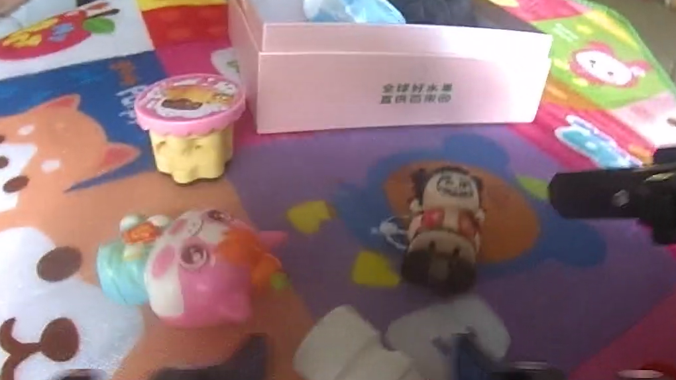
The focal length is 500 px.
Which side of the frame, left or right, holds the pink pig figurine? Return JSON.
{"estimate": "left"}
If this image were split down the middle into two tiles, which tile would lack the pink pig figurine, left or right? Return JSON.
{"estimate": "right"}
